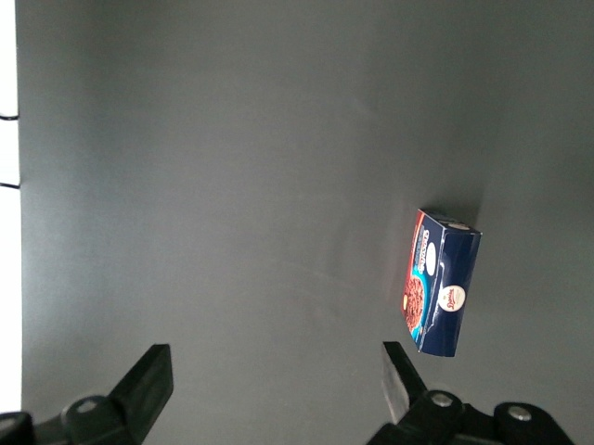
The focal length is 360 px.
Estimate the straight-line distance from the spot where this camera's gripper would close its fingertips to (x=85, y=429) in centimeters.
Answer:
8.2

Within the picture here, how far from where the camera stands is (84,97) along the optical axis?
50.3cm

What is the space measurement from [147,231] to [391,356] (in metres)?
0.488

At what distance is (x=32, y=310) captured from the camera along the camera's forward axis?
589 millimetres

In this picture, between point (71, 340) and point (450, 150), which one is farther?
point (71, 340)

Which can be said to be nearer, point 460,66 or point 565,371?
point 460,66

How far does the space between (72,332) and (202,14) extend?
531 mm

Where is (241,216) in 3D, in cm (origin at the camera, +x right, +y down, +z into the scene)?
(-8.4, -1.6, 52.0)

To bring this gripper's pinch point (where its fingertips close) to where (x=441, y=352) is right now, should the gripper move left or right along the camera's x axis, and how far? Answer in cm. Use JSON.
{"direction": "right", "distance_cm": 17.0}

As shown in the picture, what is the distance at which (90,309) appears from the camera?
57.9 centimetres

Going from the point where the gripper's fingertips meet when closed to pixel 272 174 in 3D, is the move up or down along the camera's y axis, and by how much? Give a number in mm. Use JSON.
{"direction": "up", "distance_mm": 126}

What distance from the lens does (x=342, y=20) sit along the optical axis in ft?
1.480

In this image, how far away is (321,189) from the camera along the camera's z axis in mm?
501

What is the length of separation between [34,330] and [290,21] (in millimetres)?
628

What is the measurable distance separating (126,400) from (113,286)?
0.512m

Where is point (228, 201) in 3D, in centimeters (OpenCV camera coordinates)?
(-10.2, -3.7, 51.7)

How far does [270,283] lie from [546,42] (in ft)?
1.552

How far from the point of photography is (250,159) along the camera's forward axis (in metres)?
0.501

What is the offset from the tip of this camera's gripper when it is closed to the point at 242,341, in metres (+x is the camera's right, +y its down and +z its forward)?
(-0.078, 0.128, 0.403)

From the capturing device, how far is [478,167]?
47.6 cm

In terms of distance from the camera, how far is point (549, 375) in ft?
1.754

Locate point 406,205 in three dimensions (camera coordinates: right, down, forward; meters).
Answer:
(0.148, -0.030, 0.495)

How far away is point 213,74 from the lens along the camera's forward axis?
1.577 feet

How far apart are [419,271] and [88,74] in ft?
1.705
